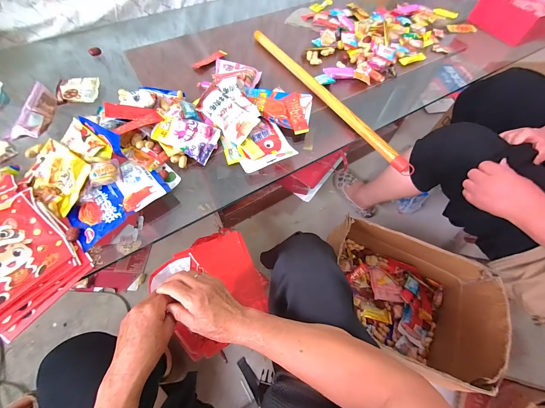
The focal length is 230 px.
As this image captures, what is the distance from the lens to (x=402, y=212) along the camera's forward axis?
3.244 feet

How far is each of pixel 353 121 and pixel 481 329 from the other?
0.614 metres

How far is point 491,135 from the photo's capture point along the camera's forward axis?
20.34 inches

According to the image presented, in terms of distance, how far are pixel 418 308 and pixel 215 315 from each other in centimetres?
70.7

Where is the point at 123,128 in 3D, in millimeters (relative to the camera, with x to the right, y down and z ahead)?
(-299, -152, 460)

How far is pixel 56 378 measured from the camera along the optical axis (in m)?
0.319

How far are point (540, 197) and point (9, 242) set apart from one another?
930 millimetres

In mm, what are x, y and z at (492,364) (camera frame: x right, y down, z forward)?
(494, 360, 516)

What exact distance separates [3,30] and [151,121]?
0.625 m

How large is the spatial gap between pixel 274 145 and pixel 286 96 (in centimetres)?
14.2

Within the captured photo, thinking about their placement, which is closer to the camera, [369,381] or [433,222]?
[369,381]

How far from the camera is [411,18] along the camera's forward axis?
0.804m

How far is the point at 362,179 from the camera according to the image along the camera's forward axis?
1.077 metres

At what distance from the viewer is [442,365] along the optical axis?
64.2cm

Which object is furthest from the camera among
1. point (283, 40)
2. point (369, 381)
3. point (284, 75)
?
point (283, 40)

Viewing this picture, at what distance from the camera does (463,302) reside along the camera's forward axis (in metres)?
0.668

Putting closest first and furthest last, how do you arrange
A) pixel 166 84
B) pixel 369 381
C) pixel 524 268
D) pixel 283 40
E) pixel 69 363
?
1. pixel 369 381
2. pixel 69 363
3. pixel 524 268
4. pixel 166 84
5. pixel 283 40

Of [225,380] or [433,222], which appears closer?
[225,380]

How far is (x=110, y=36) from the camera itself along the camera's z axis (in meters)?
0.759

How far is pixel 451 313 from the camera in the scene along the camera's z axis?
0.694 metres

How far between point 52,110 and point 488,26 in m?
1.330

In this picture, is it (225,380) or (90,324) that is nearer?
(225,380)

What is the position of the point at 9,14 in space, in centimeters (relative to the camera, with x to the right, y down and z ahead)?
(-73.0, -52.6, 63.6)
